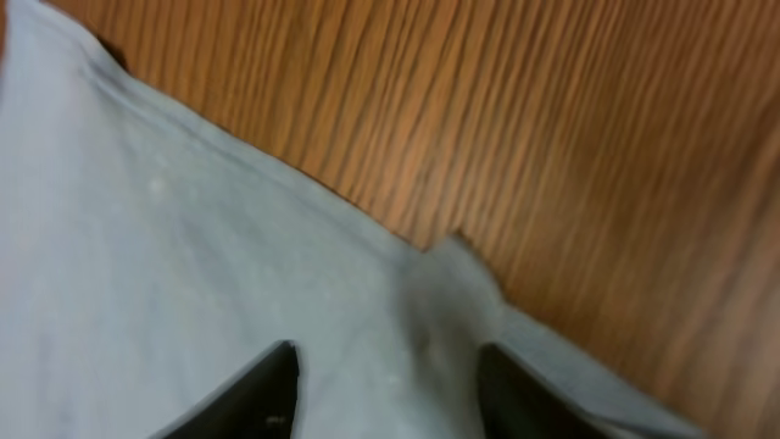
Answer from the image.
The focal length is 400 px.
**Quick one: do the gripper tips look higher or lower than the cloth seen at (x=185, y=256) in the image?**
lower

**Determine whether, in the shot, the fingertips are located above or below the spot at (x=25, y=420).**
above

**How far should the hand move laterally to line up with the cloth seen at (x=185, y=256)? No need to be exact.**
10 centimetres left

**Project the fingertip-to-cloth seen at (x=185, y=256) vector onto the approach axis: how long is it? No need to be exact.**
9 centimetres

